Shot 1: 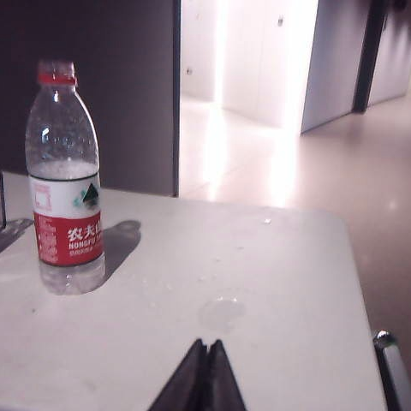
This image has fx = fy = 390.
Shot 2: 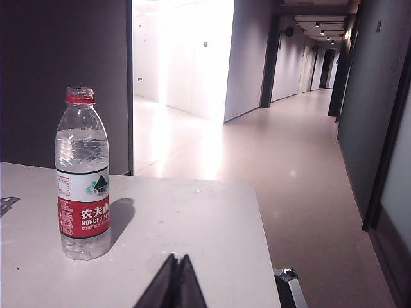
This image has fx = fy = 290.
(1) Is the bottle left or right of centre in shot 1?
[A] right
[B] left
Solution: B
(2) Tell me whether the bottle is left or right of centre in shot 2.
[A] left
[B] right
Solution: A
